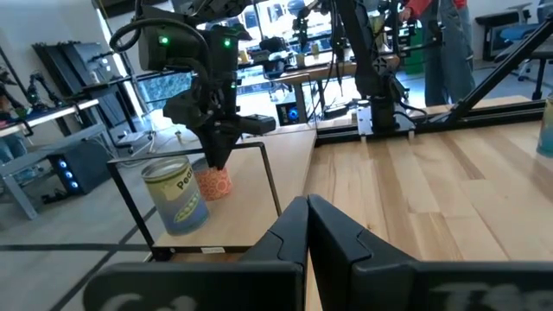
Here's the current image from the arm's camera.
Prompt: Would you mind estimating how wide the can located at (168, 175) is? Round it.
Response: 6 cm

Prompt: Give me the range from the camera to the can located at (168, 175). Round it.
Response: 37 cm

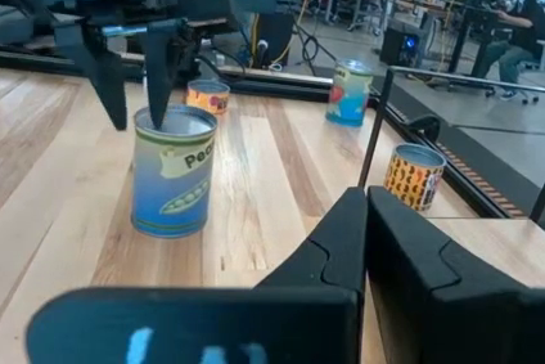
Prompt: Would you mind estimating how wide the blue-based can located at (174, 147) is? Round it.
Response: 6 cm

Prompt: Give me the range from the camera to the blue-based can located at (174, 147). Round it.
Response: 33 cm

